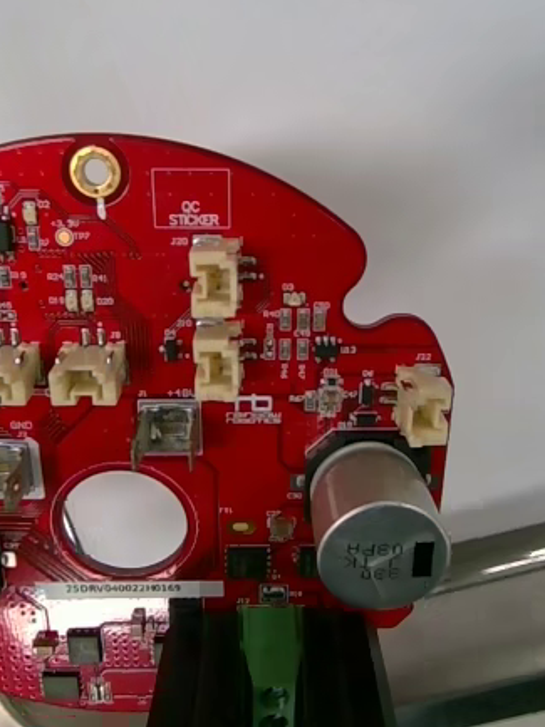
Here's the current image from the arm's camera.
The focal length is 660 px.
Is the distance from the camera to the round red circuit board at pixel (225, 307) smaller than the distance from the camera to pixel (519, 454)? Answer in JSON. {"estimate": true}
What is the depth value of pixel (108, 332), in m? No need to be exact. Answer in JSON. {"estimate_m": 0.09}
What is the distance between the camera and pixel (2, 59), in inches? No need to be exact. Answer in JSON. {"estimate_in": 5}
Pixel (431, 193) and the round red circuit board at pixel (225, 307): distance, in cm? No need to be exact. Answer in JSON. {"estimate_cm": 7}
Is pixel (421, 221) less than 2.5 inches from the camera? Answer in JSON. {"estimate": false}
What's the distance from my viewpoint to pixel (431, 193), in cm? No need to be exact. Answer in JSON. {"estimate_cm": 13}
